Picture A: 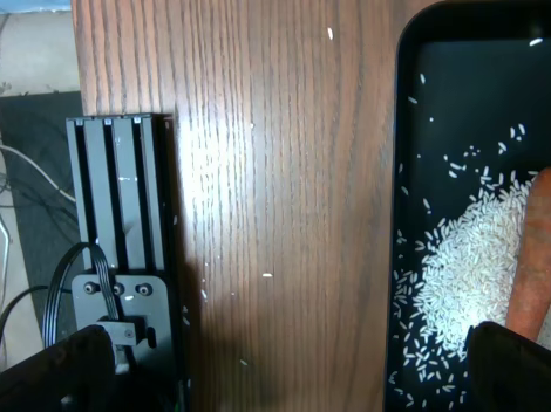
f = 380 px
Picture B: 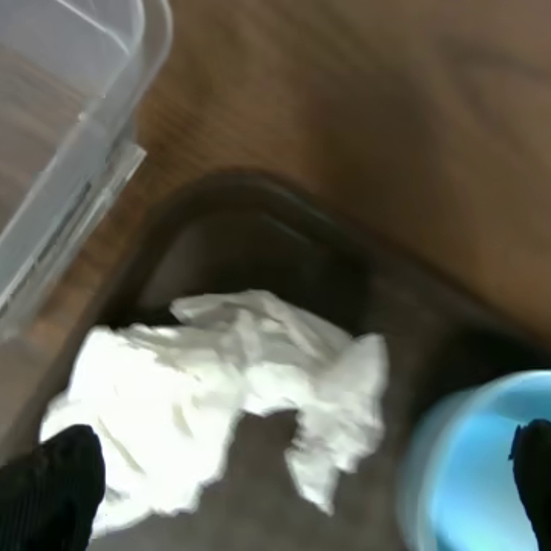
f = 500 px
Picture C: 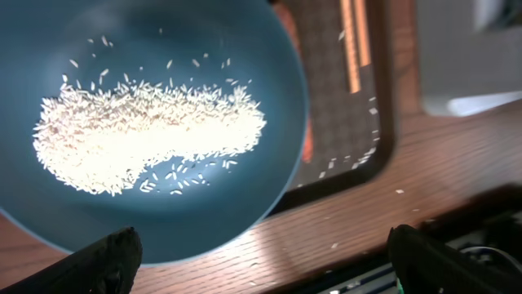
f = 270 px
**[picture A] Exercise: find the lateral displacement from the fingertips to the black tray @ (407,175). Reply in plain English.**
Looks like 77 millimeters right.

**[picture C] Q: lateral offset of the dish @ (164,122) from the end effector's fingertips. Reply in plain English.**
Just about 76 millimeters left.

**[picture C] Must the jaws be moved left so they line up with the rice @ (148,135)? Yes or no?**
yes

